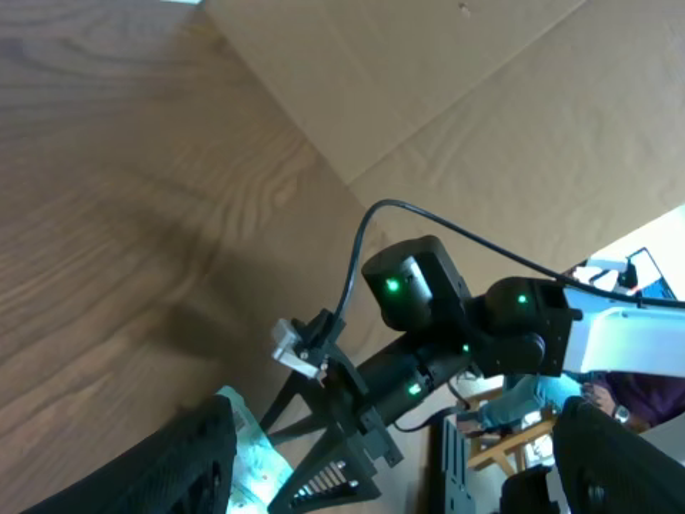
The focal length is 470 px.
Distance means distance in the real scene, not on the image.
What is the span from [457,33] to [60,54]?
1.928ft

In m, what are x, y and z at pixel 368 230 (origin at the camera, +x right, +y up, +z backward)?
(0.054, 0.052, -0.913)

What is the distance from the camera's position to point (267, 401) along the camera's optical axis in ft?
1.535

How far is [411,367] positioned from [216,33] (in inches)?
28.82

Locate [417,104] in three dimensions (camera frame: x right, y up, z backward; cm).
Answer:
(13.9, 28.1, -84.5)

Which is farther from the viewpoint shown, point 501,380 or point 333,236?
point 333,236

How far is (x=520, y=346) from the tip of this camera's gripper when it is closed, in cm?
28.1

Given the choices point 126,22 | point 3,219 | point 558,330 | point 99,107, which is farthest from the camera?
point 126,22

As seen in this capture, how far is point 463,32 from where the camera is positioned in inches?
30.69

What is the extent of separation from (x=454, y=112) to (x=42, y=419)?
753mm

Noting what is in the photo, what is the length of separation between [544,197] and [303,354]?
68.6 cm

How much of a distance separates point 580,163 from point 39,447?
2.825 feet

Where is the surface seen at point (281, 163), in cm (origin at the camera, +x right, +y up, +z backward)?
(-9.6, 15.2, -77.0)

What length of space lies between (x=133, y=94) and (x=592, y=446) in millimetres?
610

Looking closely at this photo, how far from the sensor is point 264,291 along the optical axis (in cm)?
56.0

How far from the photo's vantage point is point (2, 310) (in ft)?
1.088

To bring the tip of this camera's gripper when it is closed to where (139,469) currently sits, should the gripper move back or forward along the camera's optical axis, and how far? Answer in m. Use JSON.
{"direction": "back", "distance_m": 0.027}

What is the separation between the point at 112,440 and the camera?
340mm

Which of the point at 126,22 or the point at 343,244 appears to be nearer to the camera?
the point at 126,22

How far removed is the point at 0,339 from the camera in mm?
323

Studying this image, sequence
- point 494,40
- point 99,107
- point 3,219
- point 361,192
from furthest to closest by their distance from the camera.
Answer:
point 361,192
point 494,40
point 99,107
point 3,219

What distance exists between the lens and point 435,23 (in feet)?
2.568

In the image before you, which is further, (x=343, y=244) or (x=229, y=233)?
(x=343, y=244)

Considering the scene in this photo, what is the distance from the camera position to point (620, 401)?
188.5 centimetres

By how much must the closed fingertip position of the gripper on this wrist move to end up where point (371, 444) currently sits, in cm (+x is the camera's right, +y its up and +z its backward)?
(1.3, -10.5, -24.7)

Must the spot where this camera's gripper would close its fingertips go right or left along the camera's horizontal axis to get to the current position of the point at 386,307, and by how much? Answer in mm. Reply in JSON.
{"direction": "right", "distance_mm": 27}

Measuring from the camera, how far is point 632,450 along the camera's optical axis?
6.6 centimetres
